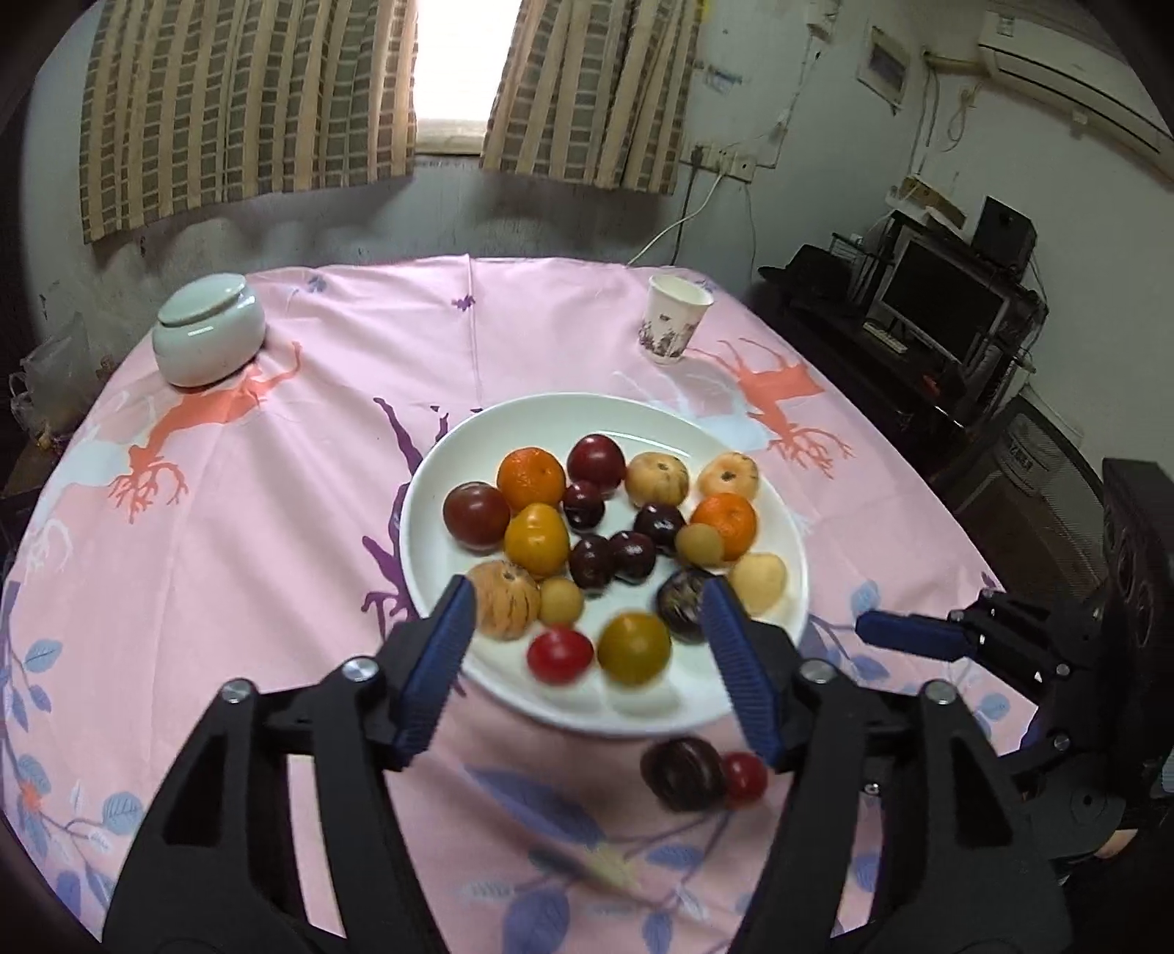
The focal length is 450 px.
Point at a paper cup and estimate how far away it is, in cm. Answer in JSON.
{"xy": [679, 303], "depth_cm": 42.9}
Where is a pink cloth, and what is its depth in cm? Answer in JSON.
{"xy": [210, 538], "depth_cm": 22.2}
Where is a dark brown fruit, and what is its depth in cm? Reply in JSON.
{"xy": [580, 501], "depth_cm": 27.4}
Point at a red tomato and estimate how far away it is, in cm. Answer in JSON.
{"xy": [560, 654], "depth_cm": 19.9}
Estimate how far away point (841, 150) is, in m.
1.009
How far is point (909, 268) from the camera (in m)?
1.108
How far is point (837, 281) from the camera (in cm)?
106.4
